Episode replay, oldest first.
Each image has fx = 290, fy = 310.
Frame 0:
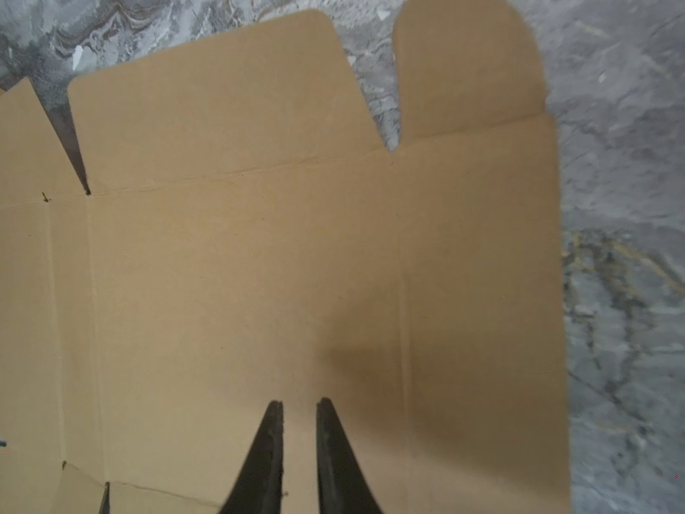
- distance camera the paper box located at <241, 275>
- 12.7 cm.
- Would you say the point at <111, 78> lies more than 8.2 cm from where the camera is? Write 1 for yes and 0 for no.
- 1
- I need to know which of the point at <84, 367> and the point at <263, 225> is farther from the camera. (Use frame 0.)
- The point at <84, 367>.
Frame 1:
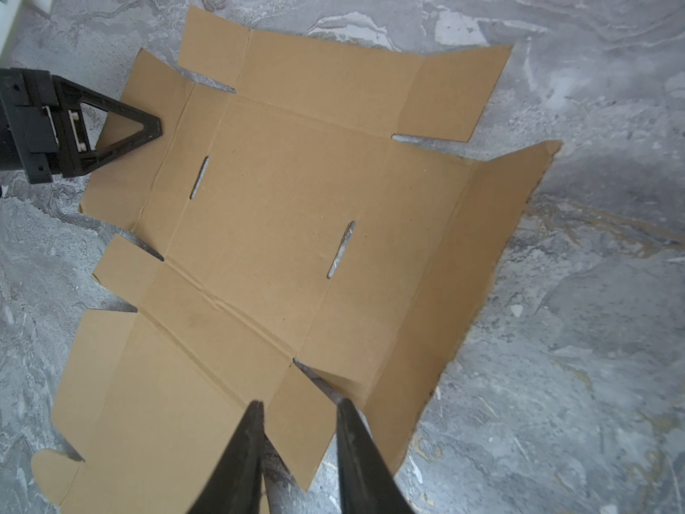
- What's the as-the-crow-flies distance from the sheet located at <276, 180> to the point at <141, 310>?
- 17.0 cm.
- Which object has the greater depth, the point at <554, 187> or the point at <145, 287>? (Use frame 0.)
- The point at <145, 287>.
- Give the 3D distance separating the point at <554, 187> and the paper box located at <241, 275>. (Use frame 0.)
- 12.1 cm.
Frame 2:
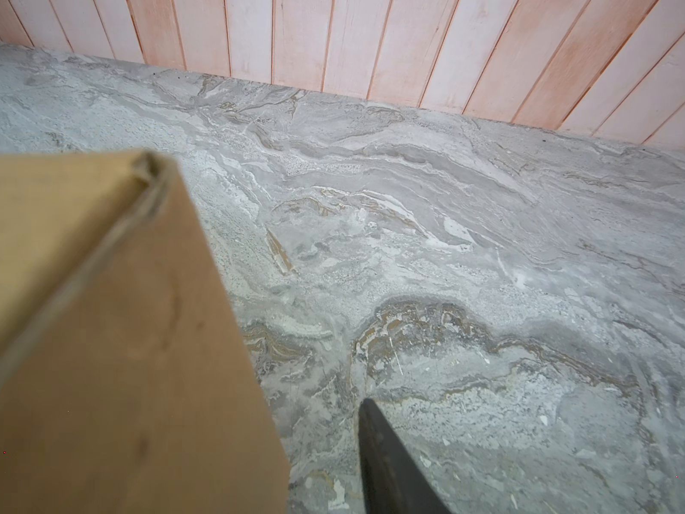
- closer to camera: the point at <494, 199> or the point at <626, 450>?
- The point at <626, 450>.
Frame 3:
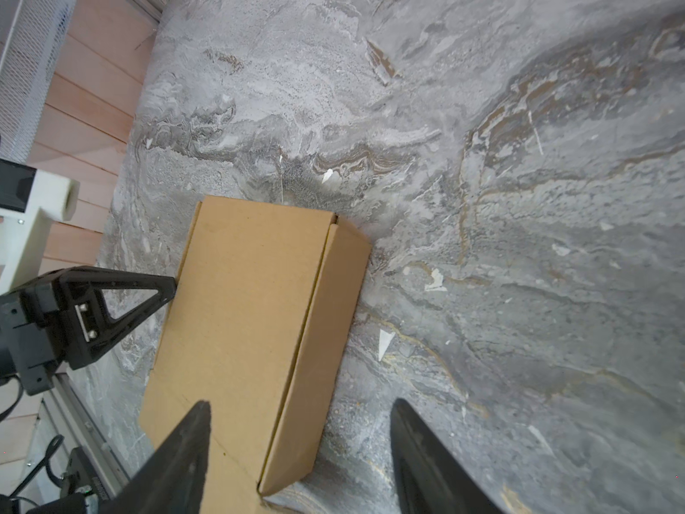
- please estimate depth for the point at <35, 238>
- 17.5 cm.
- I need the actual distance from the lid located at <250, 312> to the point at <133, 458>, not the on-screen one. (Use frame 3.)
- 28.4 cm.
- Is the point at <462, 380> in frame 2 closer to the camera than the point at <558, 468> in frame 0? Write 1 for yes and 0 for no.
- 0
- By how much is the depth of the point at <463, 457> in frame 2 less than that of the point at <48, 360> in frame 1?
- 7.1 cm.
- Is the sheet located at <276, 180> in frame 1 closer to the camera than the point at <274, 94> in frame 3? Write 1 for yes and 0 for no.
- 1
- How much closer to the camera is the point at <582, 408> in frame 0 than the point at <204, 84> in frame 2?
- 27.8 cm.
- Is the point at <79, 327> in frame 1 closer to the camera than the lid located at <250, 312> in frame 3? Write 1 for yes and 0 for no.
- 0
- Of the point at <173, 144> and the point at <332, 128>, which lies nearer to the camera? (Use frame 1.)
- The point at <332, 128>.
